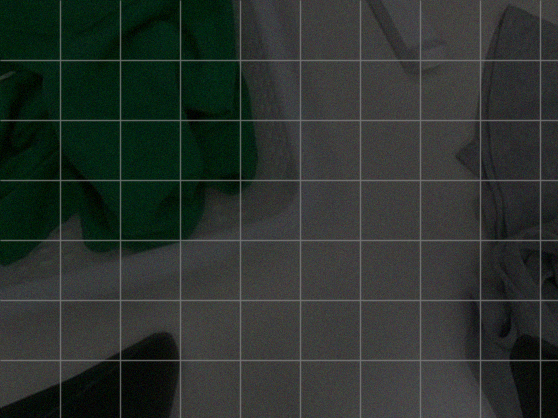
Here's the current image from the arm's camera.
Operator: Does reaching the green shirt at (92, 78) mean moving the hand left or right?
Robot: Left
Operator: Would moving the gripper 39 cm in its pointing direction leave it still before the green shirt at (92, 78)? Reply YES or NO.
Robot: NO
